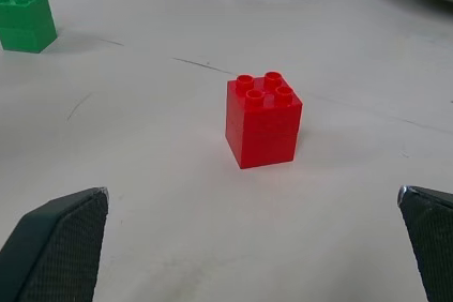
1. How wide is the red cube where the fingers would close on it?
Approximately 1.5 inches.
2. Where along the depth axis is the red cube, counting from the camera?
Approximately 7.6 inches.
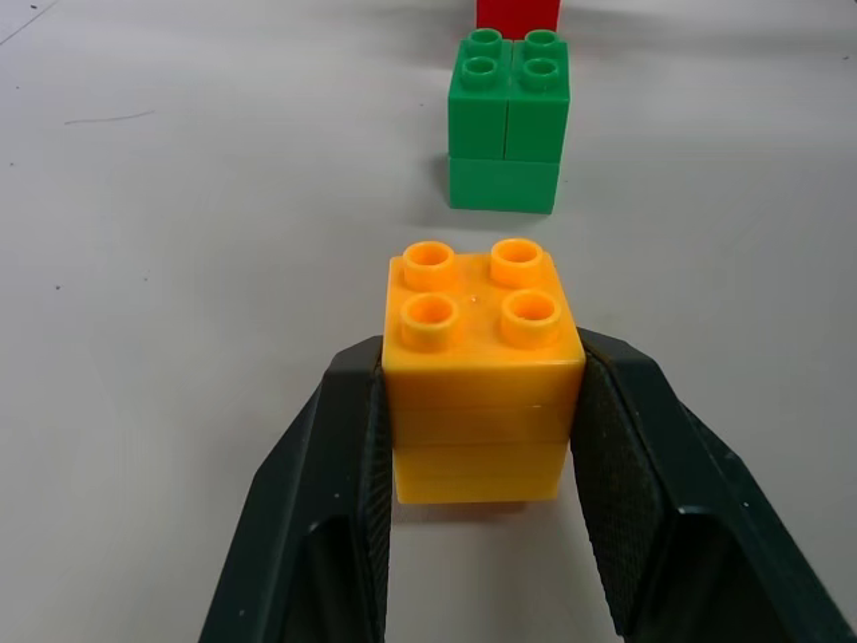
3. How wide is the green cube at pixel (484, 66) where the fingers would close on it?
Approximately 0.6 inches.
4. Where along the depth axis is the green cube at pixel (484, 66), counting from the camera?
Approximately 5.9 inches.
